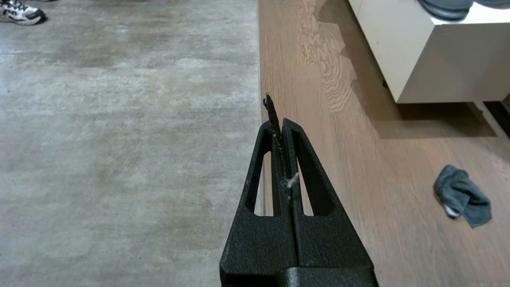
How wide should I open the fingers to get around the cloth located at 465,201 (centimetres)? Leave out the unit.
11.8

